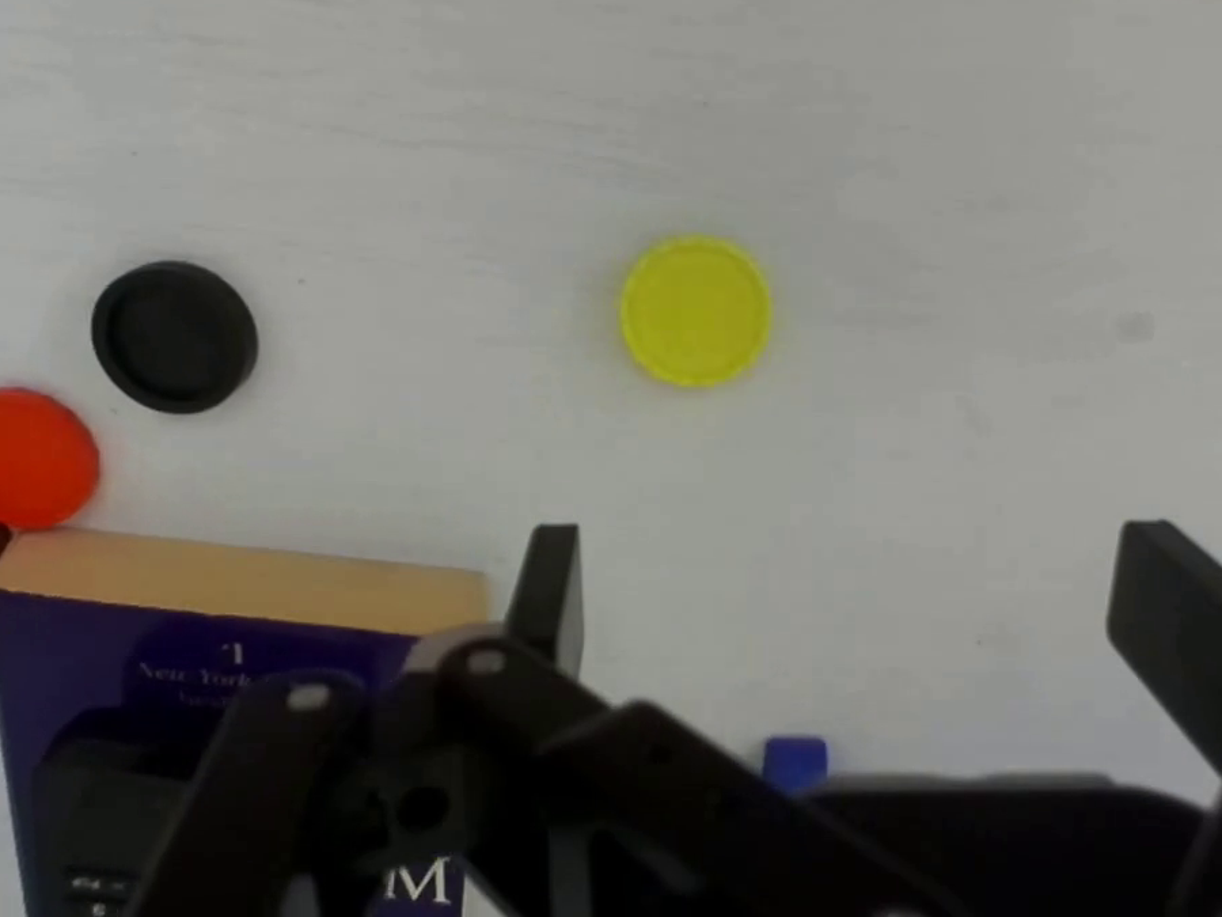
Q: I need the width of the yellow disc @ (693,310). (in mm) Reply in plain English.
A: 32 mm or so.
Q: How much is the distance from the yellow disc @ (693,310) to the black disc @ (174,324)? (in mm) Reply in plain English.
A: About 109 mm apart.
